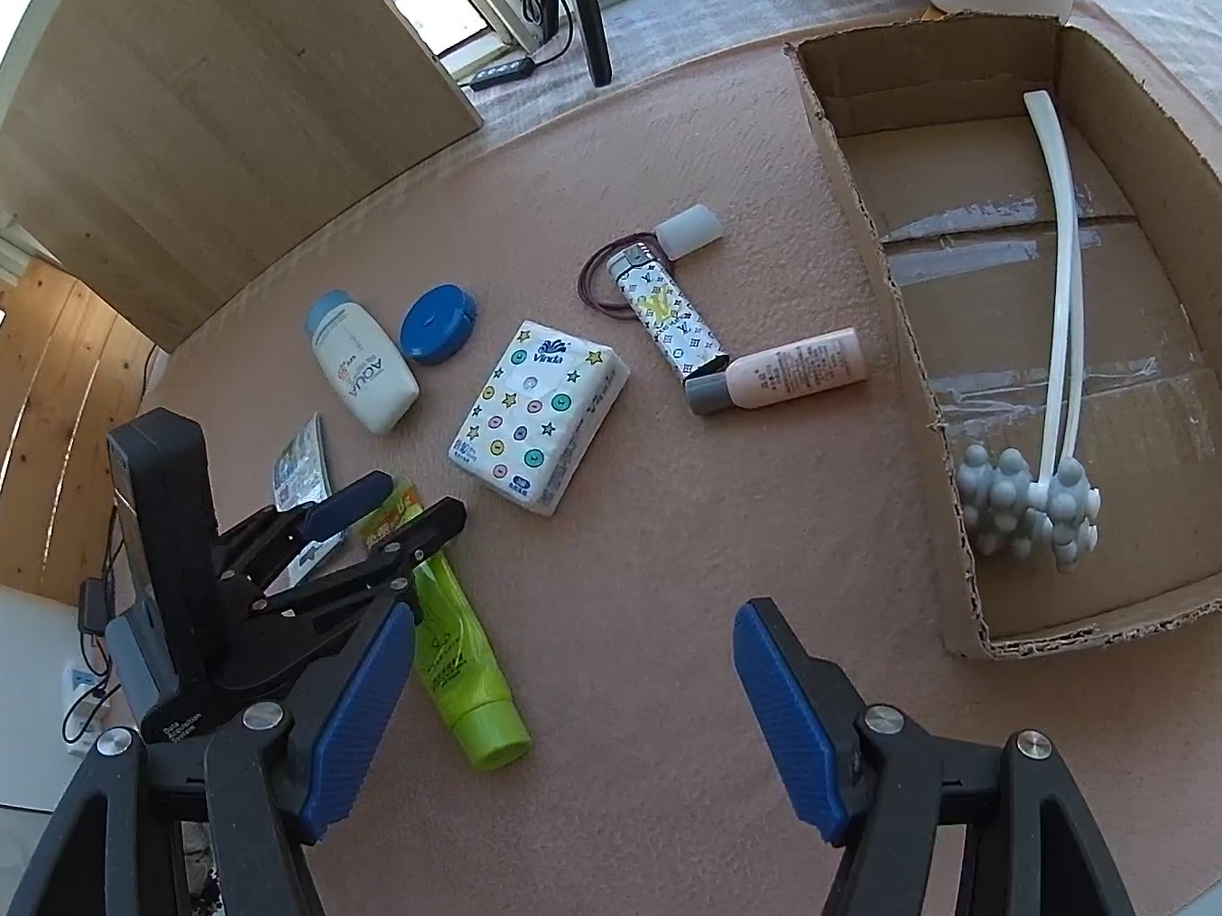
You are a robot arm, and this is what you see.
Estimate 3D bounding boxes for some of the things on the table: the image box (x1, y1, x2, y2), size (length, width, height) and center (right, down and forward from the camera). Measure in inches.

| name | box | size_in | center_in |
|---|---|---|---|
| white bottle | [685, 328, 867, 415] | [2.7, 0.7, 0.8] | [2.5, -1.2, 8.1] |

